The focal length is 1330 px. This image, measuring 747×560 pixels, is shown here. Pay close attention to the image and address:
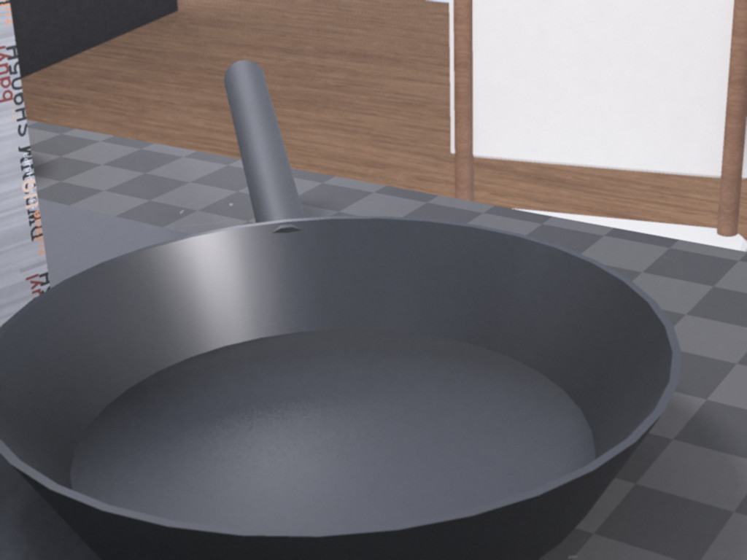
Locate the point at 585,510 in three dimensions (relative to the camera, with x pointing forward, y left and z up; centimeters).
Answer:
(41.2, -6.6, -7.2)

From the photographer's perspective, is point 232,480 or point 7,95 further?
point 7,95

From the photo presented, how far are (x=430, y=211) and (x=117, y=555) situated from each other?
1.135 feet

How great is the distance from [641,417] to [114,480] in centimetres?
18.0

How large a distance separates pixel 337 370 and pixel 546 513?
0.162 metres

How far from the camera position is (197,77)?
14.894 ft

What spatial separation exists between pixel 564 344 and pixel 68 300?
0.631 ft

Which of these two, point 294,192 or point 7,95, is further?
point 294,192

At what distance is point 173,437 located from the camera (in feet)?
1.583

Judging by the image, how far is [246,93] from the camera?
26.41 inches

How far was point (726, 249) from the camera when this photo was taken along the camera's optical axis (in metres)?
0.641

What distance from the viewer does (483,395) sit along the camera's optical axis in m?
0.504

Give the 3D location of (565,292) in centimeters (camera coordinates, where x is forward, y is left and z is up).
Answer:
(52.0, -7.5, -0.5)

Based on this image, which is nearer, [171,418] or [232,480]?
[232,480]

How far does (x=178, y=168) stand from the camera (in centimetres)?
78.4

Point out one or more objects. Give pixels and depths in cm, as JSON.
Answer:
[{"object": "pan", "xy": [330, 383], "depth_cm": 51.7}]

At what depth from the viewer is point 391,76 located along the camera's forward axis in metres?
4.462

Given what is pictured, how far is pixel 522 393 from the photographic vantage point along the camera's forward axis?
50.4 cm
